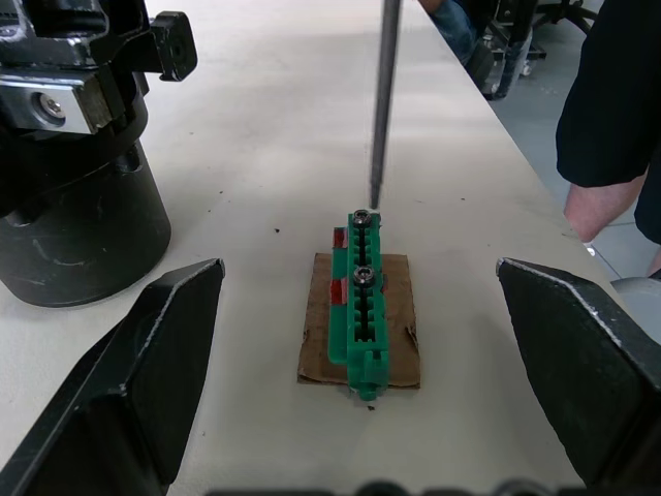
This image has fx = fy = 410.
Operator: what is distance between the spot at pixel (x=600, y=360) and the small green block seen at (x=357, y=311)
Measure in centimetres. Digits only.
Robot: 4.4
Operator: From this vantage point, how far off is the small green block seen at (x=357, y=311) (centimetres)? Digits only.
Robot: 8.9
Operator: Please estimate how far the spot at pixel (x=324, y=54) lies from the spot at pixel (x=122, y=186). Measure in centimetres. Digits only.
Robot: 17.9
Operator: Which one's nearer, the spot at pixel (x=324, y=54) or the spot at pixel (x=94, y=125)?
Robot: spot at pixel (x=94, y=125)
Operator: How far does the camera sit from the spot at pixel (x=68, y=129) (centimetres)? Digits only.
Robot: 7.1
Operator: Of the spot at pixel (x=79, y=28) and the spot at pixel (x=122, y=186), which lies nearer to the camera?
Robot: spot at pixel (x=79, y=28)
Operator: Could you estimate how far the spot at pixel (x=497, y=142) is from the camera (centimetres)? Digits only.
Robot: 16.8
